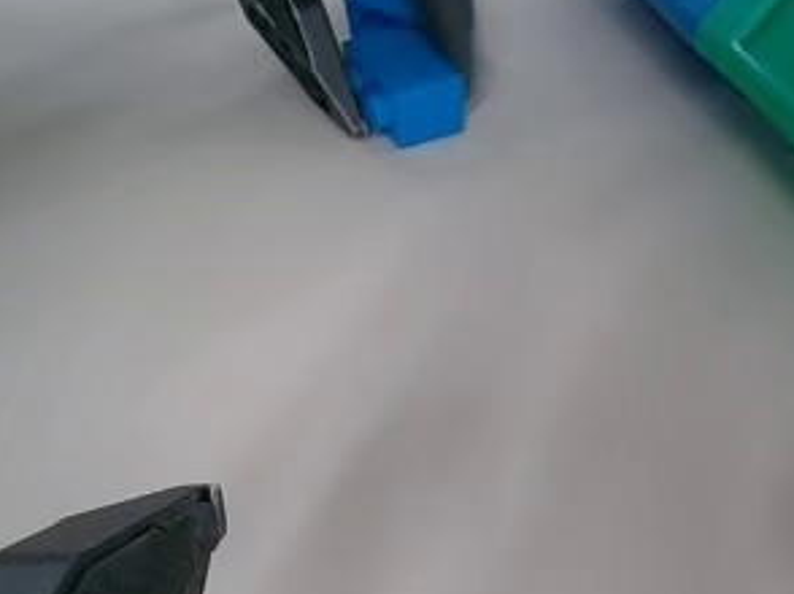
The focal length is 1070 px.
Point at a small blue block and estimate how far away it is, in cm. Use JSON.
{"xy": [409, 90], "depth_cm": 25.8}
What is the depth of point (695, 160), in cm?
27.2
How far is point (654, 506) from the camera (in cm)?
19.3
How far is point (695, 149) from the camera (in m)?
0.276
